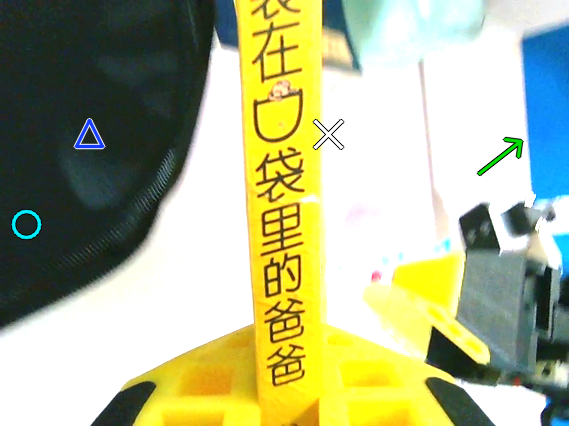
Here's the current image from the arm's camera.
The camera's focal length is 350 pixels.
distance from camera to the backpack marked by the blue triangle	19.6 centimetres.
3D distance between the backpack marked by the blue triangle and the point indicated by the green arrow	59.9 centimetres.
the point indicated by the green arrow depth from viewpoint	54.5 centimetres.
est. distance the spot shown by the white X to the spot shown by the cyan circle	27.3 centimetres.
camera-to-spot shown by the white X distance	36.4 centimetres.
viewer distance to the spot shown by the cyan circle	17.3 centimetres.
